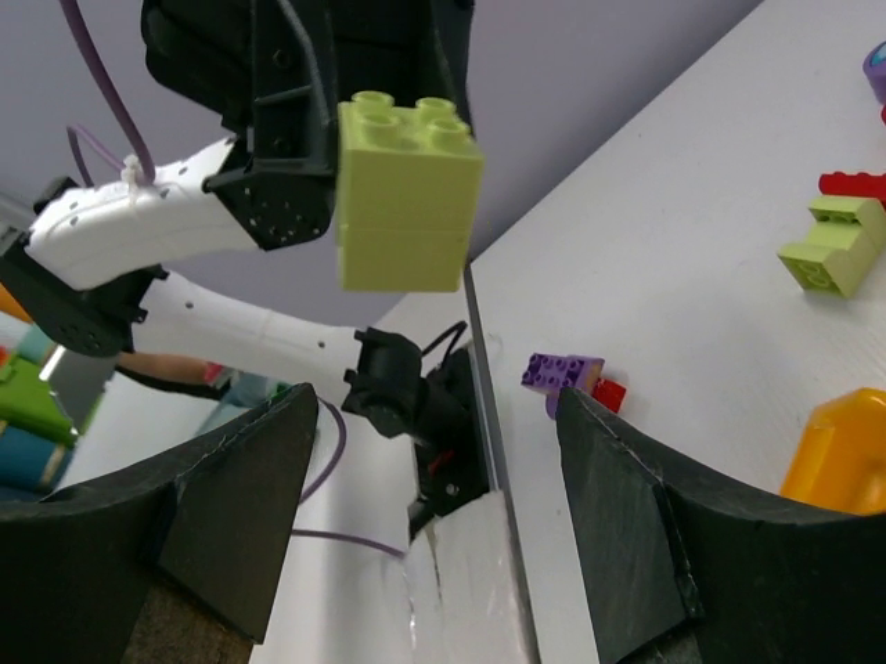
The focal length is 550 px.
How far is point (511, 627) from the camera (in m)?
0.429
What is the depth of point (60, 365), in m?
0.759
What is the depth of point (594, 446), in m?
0.105
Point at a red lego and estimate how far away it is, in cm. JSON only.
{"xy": [616, 390], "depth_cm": 46.0}
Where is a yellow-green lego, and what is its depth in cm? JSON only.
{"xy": [410, 169], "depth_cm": 12.3}
